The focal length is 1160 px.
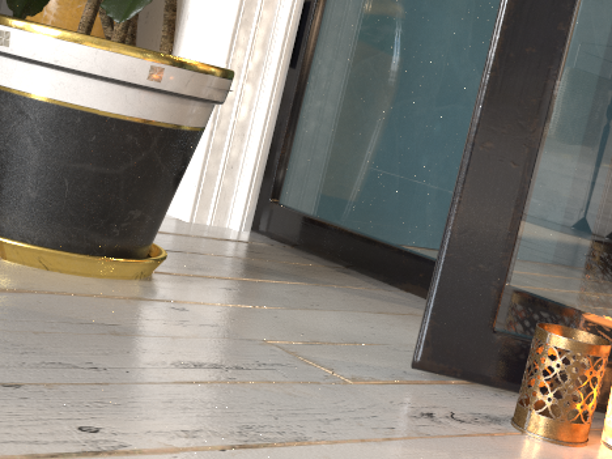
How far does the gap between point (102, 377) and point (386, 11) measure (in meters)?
1.20

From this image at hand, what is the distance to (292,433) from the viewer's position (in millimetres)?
1011

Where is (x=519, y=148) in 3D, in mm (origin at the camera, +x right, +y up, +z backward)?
(242, 92, -1291)

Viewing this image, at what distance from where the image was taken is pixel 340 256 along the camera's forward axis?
2.09 meters

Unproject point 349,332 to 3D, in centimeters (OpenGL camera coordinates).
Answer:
(6, -14, -153)

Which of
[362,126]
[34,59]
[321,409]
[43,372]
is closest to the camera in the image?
[43,372]

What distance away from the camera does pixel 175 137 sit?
59.1 inches

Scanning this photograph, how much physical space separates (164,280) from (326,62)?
2.47 feet

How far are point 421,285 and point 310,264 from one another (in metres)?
0.21

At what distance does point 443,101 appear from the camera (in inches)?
77.0

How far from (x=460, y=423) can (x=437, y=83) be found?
0.92m

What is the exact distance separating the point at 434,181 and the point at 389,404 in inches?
32.5

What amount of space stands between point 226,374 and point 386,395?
176 millimetres

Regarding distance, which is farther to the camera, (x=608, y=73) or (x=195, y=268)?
(x=195, y=268)

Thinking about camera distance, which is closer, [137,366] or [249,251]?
[137,366]

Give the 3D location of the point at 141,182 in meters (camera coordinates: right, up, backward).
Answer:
(-0.21, 0.06, -1.49)

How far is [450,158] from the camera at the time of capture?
1.93 m

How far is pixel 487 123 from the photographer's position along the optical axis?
1.29 m

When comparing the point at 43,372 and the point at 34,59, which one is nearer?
the point at 43,372

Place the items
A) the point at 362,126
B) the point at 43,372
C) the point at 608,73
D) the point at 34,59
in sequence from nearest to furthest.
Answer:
1. the point at 43,372
2. the point at 608,73
3. the point at 34,59
4. the point at 362,126

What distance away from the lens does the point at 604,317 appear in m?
1.31

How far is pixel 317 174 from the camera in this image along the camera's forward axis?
218cm

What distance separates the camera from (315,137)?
2.19 metres
